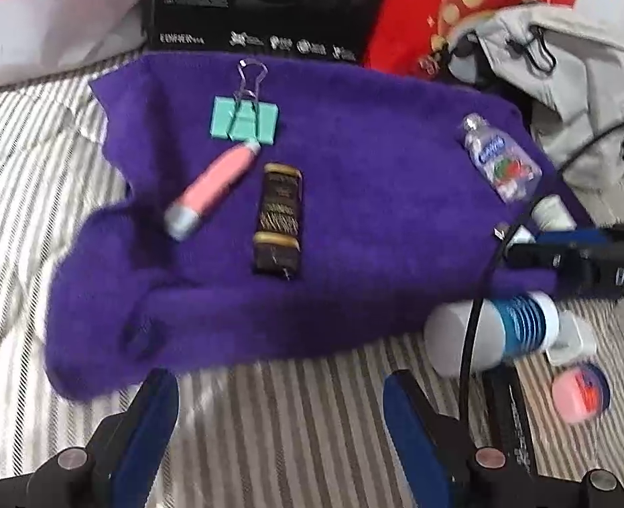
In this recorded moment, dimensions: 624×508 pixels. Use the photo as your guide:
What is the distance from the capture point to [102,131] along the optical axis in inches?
9.77

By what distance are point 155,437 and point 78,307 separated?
63 millimetres

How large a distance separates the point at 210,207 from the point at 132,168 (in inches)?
2.05

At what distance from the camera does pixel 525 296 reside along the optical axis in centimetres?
20.5

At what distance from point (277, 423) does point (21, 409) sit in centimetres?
11.2

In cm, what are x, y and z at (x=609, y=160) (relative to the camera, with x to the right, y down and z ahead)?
(31.0, -10.0, 33.7)

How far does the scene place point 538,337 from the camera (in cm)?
19.3

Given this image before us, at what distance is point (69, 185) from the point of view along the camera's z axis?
0.697 ft

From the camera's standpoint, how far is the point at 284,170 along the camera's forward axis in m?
0.240

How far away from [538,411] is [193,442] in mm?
186

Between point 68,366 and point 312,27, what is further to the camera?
point 312,27

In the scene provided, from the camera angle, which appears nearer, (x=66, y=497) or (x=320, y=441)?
(x=66, y=497)

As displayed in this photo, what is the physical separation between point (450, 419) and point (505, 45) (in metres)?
0.365

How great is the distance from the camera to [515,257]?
9.54 inches

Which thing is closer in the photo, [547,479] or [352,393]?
[547,479]

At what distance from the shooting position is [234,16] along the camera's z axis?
320 mm

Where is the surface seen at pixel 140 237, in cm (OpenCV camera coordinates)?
(-7.3, -0.7, 16.4)

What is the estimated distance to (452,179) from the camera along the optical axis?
30.0cm

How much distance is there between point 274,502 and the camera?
0.141m

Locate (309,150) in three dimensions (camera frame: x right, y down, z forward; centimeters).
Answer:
(-0.1, -7.0, 27.3)

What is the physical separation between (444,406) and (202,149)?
0.205m

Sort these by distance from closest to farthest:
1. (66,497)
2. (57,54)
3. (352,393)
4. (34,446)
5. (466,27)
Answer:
(66,497) < (34,446) < (352,393) < (57,54) < (466,27)

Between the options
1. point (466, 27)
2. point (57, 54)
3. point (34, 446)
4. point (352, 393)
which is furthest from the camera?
point (466, 27)
